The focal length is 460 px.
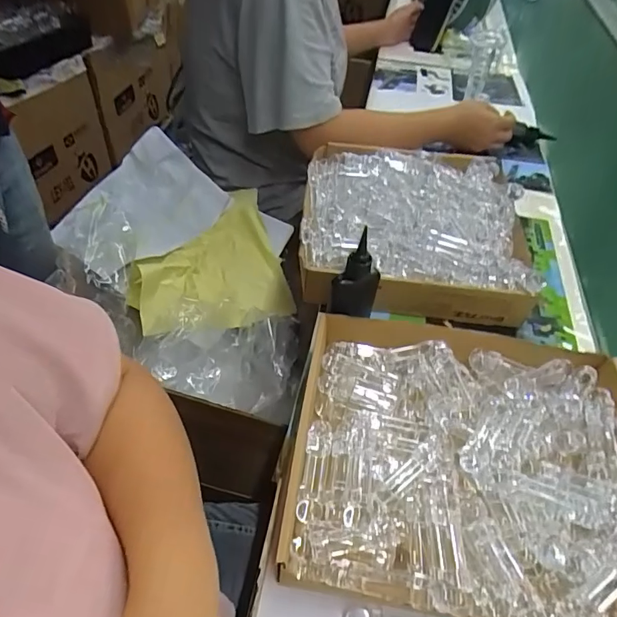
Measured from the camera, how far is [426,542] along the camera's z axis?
37.6 centimetres

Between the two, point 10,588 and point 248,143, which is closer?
point 10,588

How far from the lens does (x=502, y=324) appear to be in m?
0.58

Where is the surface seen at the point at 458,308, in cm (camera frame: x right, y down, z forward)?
(17.7, 0.4, 56.9)

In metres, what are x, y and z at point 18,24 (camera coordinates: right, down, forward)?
(-0.967, -0.932, 1.624)

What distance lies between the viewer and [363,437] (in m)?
0.40

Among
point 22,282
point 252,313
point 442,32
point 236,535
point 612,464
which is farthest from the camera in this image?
point 442,32

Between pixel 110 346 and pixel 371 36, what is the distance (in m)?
1.30

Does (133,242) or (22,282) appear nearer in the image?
(22,282)

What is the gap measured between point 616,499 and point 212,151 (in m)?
0.91

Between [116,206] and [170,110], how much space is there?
160.2cm

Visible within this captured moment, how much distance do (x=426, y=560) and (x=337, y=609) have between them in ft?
0.27

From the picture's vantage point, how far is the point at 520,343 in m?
0.51

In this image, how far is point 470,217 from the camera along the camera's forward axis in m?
0.67

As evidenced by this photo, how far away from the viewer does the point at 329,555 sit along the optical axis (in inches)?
13.74

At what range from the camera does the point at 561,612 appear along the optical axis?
1.076 ft

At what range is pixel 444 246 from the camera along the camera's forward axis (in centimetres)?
58.3

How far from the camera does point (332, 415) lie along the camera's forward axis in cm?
46.5

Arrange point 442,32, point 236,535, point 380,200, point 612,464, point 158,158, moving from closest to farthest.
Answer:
1. point 612,464
2. point 236,535
3. point 380,200
4. point 158,158
5. point 442,32

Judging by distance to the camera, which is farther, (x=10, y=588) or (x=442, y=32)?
(x=442, y=32)

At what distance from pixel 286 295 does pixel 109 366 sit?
0.51m

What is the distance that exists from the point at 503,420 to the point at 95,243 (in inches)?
25.28

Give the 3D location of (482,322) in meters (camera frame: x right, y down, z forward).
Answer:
(0.211, 0.021, 0.581)
